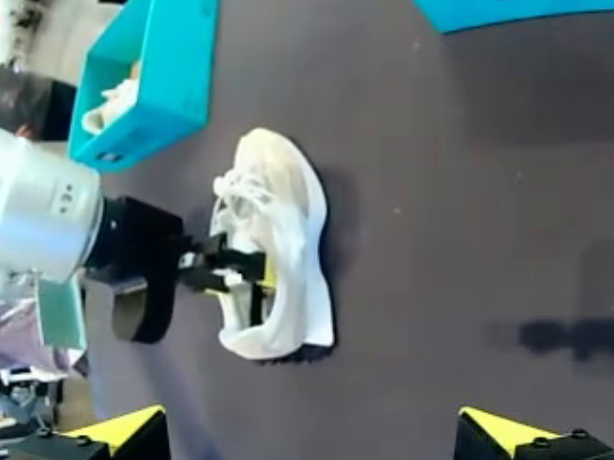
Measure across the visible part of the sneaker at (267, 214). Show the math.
Real span ≈ 26.8 cm
Edges: (262, 129), (276, 359)
Span in the image = √((276 − 262)² + (359 − 129)²) = 230 px
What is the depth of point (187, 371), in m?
0.653
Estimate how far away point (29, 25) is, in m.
5.719
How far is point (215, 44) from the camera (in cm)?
63.0
